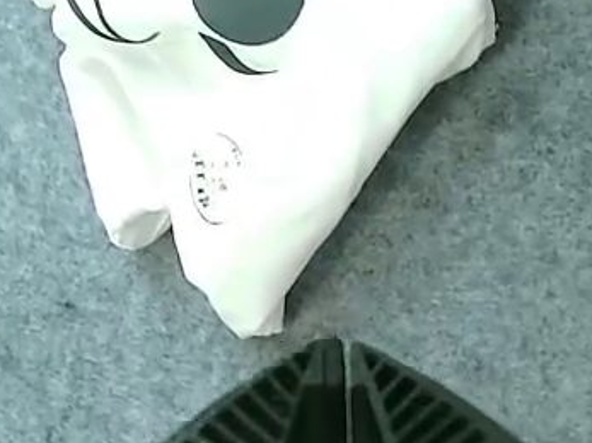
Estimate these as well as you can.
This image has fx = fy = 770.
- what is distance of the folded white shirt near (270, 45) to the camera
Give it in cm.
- Depth: 21.8 centimeters.
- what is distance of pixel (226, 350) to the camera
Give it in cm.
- Depth: 24.8 centimeters.
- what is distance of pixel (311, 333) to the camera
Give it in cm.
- Depth: 23.7 centimeters.
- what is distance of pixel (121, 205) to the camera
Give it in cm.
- Depth: 24.3 centimeters.
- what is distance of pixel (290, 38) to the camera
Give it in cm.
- Depth: 21.4 centimeters.
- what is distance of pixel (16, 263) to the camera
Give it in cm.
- Depth: 28.0 centimeters.
